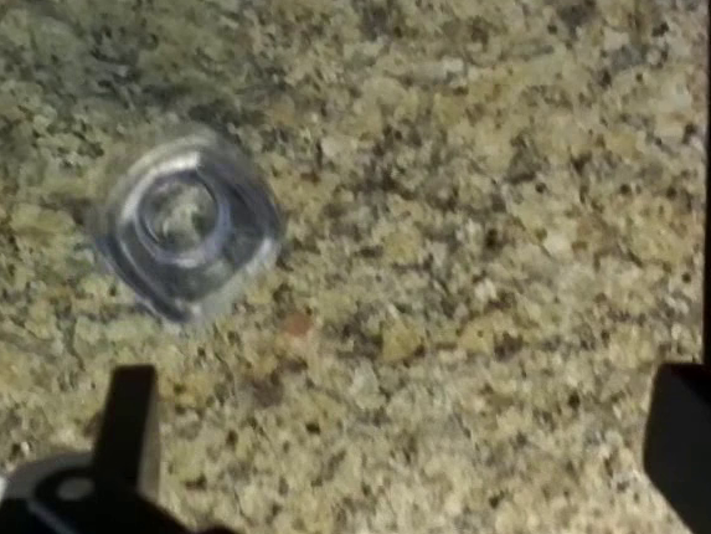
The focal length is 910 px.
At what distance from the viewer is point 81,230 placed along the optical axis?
45.0 cm

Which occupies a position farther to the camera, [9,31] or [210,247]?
[9,31]

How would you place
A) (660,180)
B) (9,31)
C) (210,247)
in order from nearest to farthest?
(210,247)
(9,31)
(660,180)

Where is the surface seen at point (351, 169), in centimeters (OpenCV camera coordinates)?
(-0.3, -5.0, 47.4)

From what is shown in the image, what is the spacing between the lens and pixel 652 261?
1.629ft

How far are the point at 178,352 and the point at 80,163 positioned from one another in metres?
0.108

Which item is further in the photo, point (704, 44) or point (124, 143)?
point (704, 44)

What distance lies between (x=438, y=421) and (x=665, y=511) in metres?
0.128

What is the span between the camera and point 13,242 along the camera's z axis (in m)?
0.444

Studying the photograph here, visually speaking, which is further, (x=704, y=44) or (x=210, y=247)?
(x=704, y=44)

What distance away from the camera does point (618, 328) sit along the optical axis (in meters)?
0.492

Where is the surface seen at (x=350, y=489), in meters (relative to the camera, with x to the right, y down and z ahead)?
(-0.003, 0.115, 0.468)

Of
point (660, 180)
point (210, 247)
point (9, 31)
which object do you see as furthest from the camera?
point (660, 180)

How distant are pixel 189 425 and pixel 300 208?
126mm

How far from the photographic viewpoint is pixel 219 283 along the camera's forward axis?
35.8 cm

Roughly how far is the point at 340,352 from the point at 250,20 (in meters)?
0.176

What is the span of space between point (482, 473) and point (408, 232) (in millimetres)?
131

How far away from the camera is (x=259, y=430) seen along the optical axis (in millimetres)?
462

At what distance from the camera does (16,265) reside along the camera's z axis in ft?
1.456

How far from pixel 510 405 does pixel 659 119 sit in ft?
0.549

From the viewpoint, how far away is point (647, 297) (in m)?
0.495

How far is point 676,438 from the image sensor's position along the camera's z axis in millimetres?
156

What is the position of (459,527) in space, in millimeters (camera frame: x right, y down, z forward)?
(53, 135, 476)
